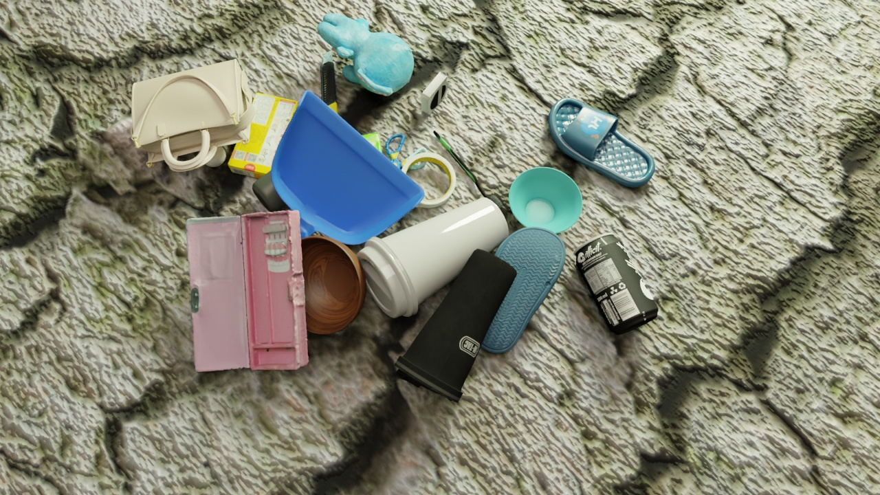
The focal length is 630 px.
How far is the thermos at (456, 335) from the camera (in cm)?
91.5
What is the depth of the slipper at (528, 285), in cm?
98.7
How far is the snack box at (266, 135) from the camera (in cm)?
107.9
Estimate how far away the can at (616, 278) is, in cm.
98.8
